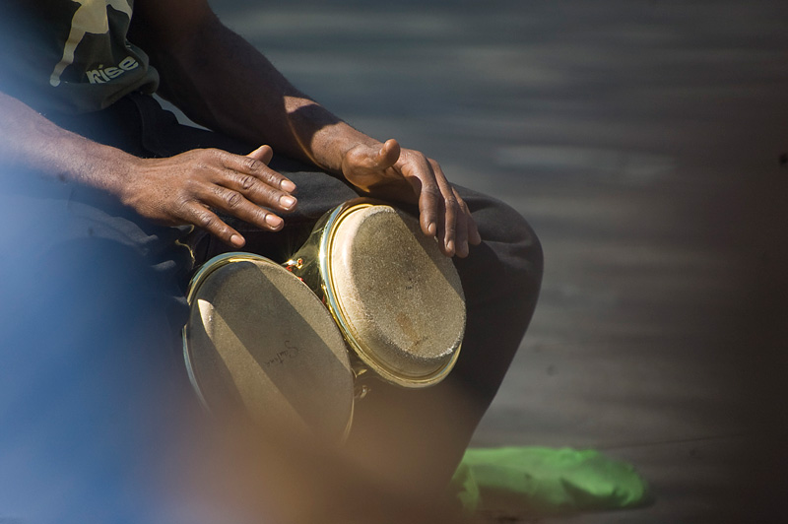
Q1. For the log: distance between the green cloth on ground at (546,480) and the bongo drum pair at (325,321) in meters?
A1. 0.49

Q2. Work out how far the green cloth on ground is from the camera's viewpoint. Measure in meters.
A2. 1.62

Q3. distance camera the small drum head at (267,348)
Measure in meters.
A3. 1.21

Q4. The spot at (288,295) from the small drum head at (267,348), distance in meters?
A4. 0.06

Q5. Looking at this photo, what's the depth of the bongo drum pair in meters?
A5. 1.25

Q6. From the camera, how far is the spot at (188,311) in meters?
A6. 1.15

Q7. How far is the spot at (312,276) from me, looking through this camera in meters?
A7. 1.28

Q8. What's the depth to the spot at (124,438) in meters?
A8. 1.17

